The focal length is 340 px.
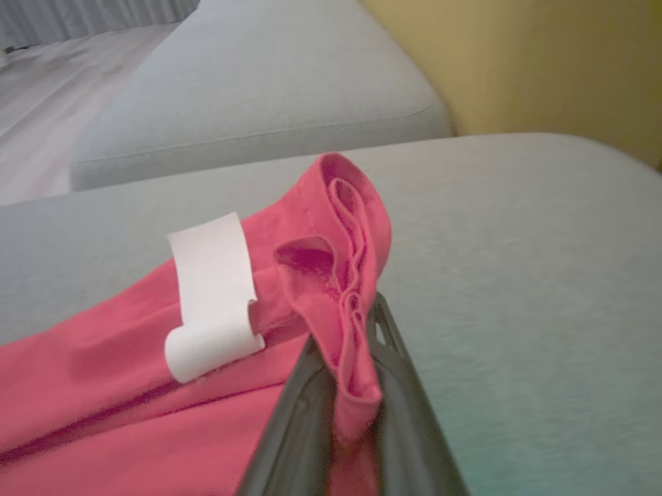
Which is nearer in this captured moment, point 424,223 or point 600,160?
point 424,223

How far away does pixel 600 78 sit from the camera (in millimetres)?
388

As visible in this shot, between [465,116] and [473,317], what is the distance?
42.4 cm

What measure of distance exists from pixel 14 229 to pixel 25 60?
3.397m

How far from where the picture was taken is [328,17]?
78.1 centimetres

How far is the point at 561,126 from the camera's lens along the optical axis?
0.425 meters

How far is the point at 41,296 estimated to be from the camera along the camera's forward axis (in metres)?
0.205

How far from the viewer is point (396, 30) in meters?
0.804

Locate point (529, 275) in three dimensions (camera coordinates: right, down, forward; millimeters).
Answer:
(112, 16, 183)

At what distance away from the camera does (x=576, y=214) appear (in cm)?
22.3

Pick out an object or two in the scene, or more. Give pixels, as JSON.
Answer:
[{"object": "red hem", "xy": [351, 275]}]

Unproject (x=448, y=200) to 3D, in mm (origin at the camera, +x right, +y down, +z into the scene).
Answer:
(85, -34, 244)

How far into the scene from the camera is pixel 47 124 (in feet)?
5.074

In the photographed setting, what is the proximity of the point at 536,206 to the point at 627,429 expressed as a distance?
0.153 meters

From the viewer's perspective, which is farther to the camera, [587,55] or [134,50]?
[134,50]

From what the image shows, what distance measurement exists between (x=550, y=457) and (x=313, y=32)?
2.509 feet

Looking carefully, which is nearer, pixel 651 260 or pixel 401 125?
pixel 651 260

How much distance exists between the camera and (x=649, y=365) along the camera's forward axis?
0.458 ft
